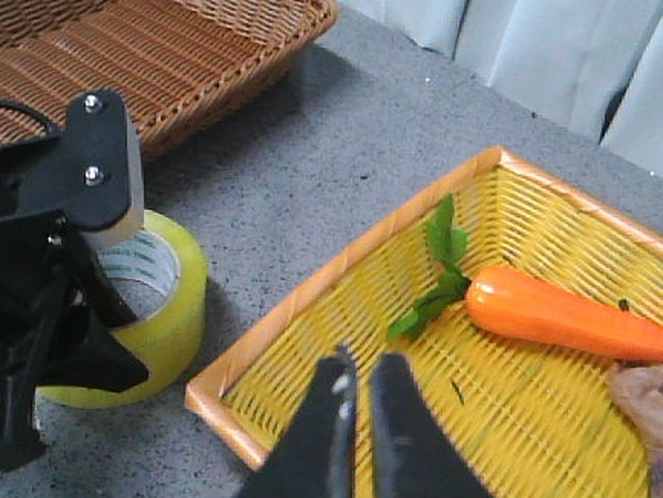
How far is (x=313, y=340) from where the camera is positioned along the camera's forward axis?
40.8cm

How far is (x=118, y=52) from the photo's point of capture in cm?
62.4

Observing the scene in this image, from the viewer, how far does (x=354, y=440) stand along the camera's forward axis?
0.10 meters

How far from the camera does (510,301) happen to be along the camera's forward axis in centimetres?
44.6

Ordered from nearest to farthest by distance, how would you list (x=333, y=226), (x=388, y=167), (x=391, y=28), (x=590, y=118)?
1. (x=333, y=226)
2. (x=388, y=167)
3. (x=590, y=118)
4. (x=391, y=28)

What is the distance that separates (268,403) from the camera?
0.39m

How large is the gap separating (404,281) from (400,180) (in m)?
0.14

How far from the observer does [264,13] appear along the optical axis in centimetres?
64.6

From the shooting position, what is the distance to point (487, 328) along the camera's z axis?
0.46 meters

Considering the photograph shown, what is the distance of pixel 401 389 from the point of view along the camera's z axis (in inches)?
3.90

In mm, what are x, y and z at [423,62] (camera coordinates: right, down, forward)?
(87, -177, 699)

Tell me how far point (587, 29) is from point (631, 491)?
341mm

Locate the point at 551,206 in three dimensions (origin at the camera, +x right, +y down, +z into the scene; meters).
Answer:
(0.146, -0.028, 0.492)

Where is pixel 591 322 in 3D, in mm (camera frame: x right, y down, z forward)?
(154, 43, 442)

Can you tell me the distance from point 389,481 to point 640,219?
1.814ft

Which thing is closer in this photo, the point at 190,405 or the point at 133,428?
the point at 190,405

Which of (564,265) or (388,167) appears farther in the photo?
(388,167)

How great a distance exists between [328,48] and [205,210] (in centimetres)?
24.7

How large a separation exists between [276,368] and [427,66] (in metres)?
0.40

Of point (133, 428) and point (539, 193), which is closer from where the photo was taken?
point (133, 428)

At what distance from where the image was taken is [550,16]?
583 mm

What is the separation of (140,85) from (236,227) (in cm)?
16.3

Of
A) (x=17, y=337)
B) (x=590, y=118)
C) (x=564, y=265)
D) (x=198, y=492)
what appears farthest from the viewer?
(x=590, y=118)
